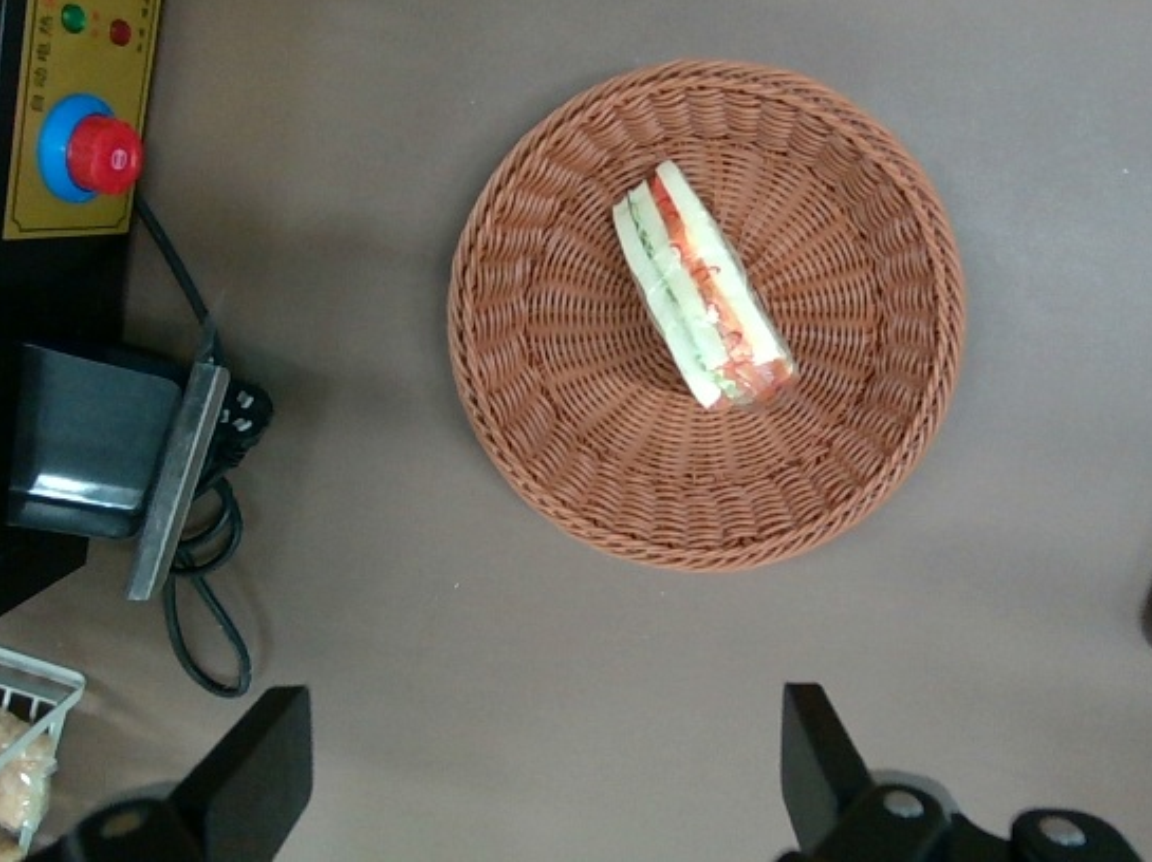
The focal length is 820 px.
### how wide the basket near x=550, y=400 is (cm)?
29.7

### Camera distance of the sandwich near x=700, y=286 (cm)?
45.3

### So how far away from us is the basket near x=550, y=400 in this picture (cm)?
52.0

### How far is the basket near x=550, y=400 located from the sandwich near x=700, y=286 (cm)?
13.1

